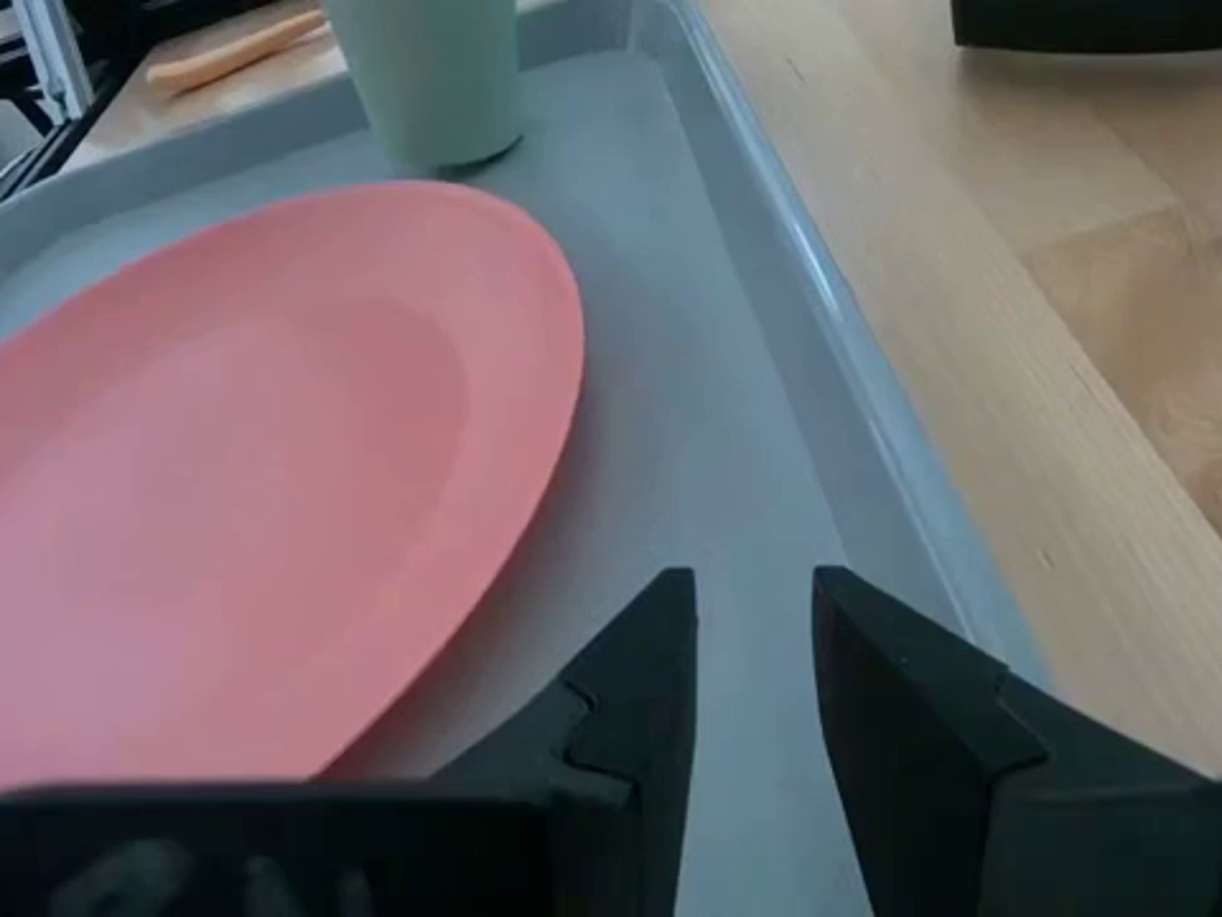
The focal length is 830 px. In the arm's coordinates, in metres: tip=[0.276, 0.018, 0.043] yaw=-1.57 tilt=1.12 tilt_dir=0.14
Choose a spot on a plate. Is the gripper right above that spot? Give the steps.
Plate: at (212, 492)
Spot straight below the gripper: (827, 760)
Gap right in the picture ≈ -0.165 m
Gap up in the picture ≈ 0.090 m
Picture right, in the arm's axes = (cos(yaw), sin(yaw)) = (cos(-1.57), sin(-1.57)) = (0.001, -1.000)
Picture up, in the arm's axes = (-sin(yaw), cos(yaw)) = (1.000, 0.001)
Move = gap right * picture right + gap up * picture up = -0.165 * (0.001, -1.000) + 0.090 * (1.000, 0.001) = (0.090, 0.165) m
Goal = tip + move = (0.276, 0.018) + (0.090, 0.165) = (0.366, 0.183) m
Length of the move = sqrt(0.090^2 + 0.165^2) = 0.188 m
Lined up (within 0.02 m)? 0.188 >= 0.02, so no
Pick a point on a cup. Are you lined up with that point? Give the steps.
Cup: at (431, 54)
Spot straight below the gripper: (827, 760)
Gap right in the picture ≈ -0.100 m
Gap up in the picture ≈ 0.225 m
Picture right, in the arm's axes = (cos(yaw), sin(yaw)) = (cos(-1.57), sin(-1.57)) = (0.001, -1.000)
Picture up, in the arm's axes = (-sin(yaw), cos(yaw)) = (1.000, 0.001)
Move = gap right * picture right + gap up * picture up = -0.100 * (0.001, -1.000) + 0.225 * (1.000, 0.001) = (0.225, 0.100) m
Goal = tip + move = (0.276, 0.018) + (0.225, 0.100) = (0.501, 0.118) m
Length of the move = sqrt(0.225^2 + 0.100^2) = 0.246 m
Lined up (within 0.02 m)? 0.246 >= 0.02, so no
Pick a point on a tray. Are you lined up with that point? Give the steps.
Tray: at (749, 472)
Spot straight below the gripper: (827, 760)
Gap right in the picture ≈ -0.011 m
Gap up in the picture ≈ 0.069 m
Picture right, in the arm's axes = (cos(yaw), sin(yaw)) = (cos(-1.57), sin(-1.57)) = (0.001, -1.000)
Picture up, in the arm's axes = (-sin(yaw), cos(yaw)) = (1.000, 0.001)
Move = gap right * picture right + gap up * picture up = -0.011 * (0.001, -1.000) + 0.069 * (1.000, 0.001) = (0.069, 0.011) m
Goal = tip + move = (0.276, 0.018) + (0.069, 0.011) = (0.345, 0.029) m
Length of the move = sqrt(0.069^2 + 0.011^2) = 0.070 m
Lined up (within 0.02 m)? 0.070 >= 0.02, so no
